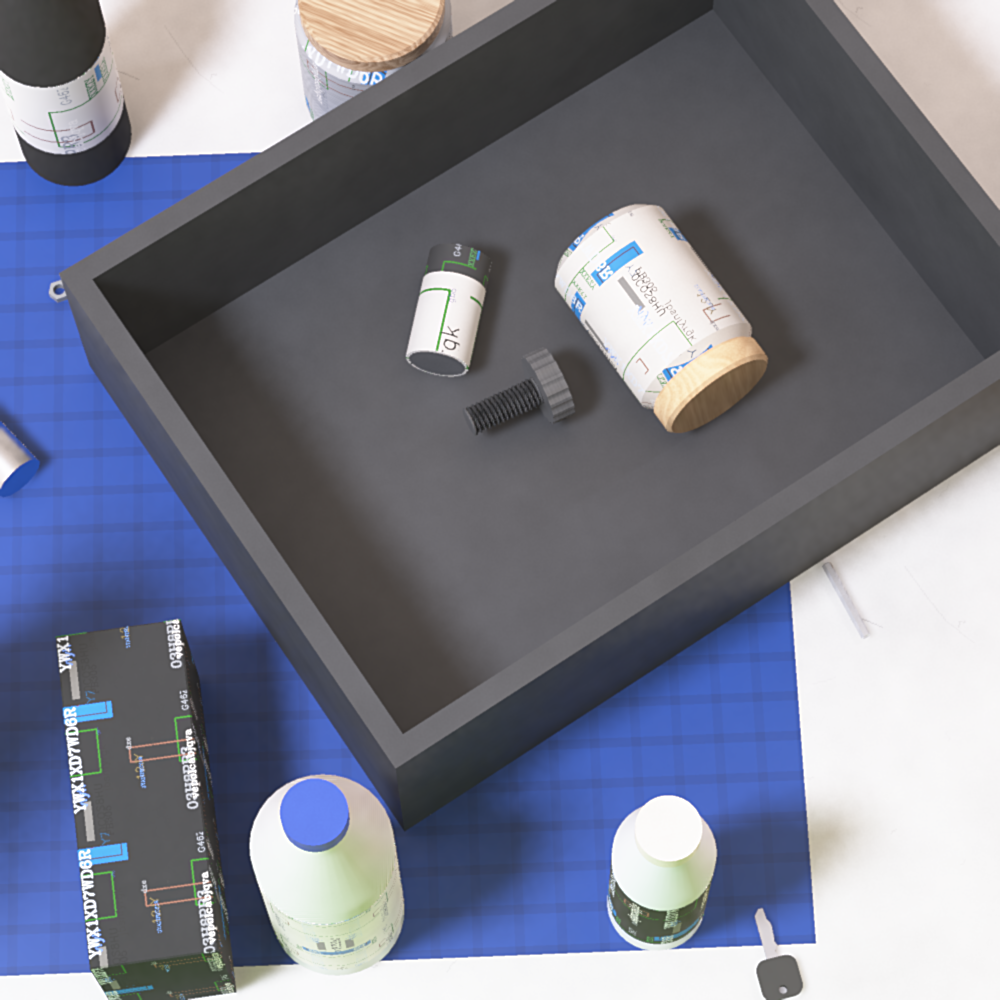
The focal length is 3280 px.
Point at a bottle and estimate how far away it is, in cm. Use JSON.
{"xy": [329, 874], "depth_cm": 145.3}
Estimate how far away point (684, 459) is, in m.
1.685
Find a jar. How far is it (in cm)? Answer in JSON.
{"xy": [660, 317], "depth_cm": 164.0}
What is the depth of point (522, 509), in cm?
167.7
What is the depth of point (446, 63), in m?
1.633
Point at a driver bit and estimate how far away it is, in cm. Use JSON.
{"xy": [846, 600], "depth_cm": 165.8}
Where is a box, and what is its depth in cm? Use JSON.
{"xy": [144, 814], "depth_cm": 152.6}
